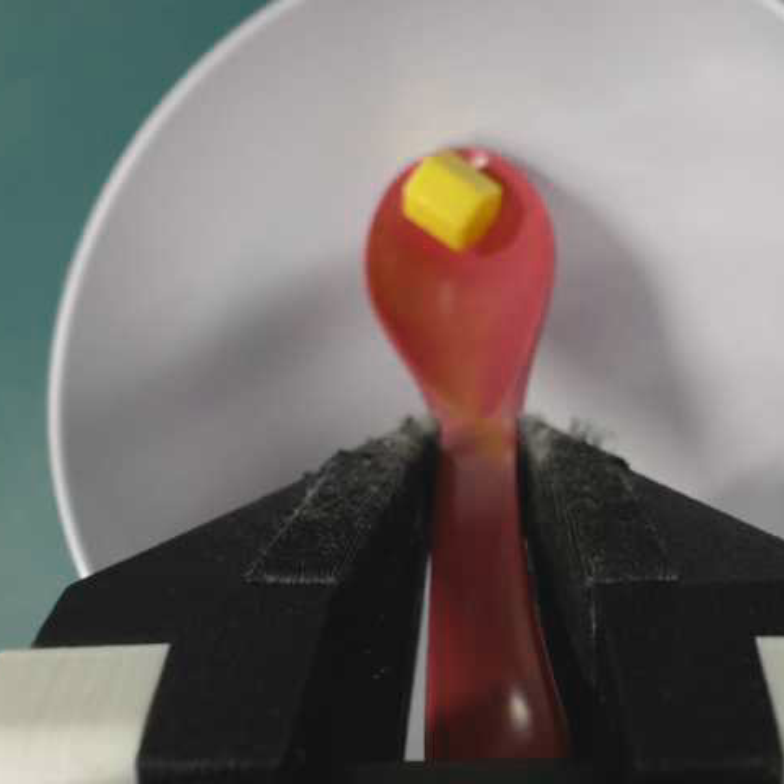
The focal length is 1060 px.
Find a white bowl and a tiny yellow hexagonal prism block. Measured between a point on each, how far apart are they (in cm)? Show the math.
White bowl: pixel (724, 245), depth ≈ 20.9 cm
Tiny yellow hexagonal prism block: pixel (453, 200), depth ≈ 20.1 cm
Offset in the image plane ≈ 5.4 cm
Depth offset = 20.9 − 20.1 = 0.8 cm
Distance = √(offset in the image plane² + depth offset²) = √(5.4² + 0.8²) = 5.5 cm
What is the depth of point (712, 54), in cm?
18.9
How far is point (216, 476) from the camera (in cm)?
20.5
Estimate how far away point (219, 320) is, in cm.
21.5
